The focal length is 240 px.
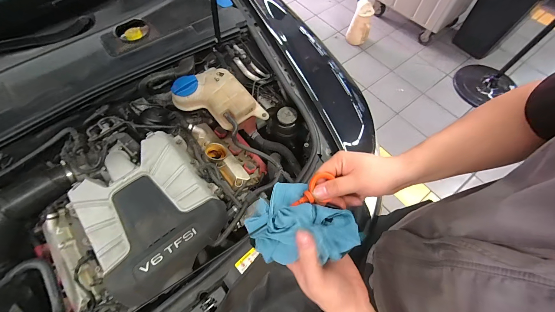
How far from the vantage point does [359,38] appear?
223.4 centimetres

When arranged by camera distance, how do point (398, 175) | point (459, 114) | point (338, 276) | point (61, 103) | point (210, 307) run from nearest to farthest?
point (338, 276)
point (398, 175)
point (210, 307)
point (61, 103)
point (459, 114)

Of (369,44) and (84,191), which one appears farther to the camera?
(369,44)

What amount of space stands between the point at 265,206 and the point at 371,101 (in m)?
1.796

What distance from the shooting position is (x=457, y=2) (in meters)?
2.012

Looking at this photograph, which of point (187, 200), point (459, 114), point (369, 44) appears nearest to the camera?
point (187, 200)

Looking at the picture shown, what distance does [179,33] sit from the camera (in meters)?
0.863

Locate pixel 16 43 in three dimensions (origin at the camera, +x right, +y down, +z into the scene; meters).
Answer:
(-0.868, -0.375, 0.808)

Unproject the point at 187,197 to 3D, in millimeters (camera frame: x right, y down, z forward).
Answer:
(-248, 115, 669)

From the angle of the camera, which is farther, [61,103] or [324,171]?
[61,103]

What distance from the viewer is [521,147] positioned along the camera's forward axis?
32.1 centimetres

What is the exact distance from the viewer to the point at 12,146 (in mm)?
704

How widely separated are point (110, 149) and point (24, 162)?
240 millimetres

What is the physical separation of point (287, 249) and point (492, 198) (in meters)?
0.255

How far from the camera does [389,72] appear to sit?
6.797 feet

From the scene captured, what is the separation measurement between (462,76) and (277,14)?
5.898 feet

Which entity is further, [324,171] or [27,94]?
[27,94]

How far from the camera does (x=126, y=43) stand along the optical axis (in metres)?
0.843

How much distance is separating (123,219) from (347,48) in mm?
2206

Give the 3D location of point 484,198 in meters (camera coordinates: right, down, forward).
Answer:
(0.256, 0.053, 0.301)

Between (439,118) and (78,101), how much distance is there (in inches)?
83.07

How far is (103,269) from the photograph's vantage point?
1.999 ft

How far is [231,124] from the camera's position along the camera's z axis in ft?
2.470
